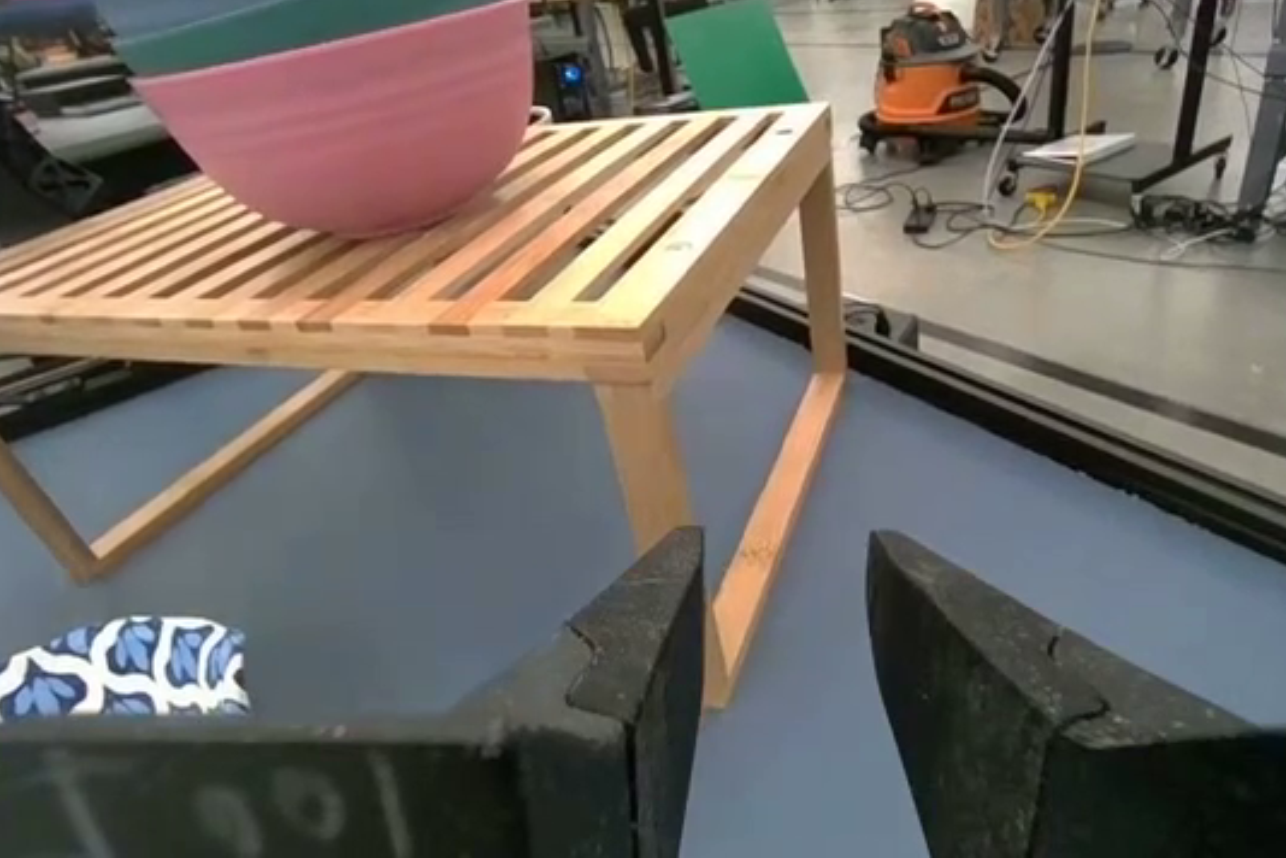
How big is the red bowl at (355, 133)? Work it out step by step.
Real size ~ 12.4 cm
Opposite edges: (203, 170), (530, 98)
Size in the image = sqrt((530 - 203)**2 + (170 - 98)**2) = 335 px
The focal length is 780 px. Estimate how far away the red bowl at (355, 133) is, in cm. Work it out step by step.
Distance from the camera = focal length * real size / size in the image = 780 * 12.4 / 335 = 28.9 cm
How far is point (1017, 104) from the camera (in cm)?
278.4
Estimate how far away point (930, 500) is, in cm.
39.6
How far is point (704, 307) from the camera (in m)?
0.258
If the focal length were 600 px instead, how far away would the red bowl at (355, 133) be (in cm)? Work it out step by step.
Distance from the camera = focal length * real size / size in the image = 600 * 12.4 / 335 = 22.2 cm
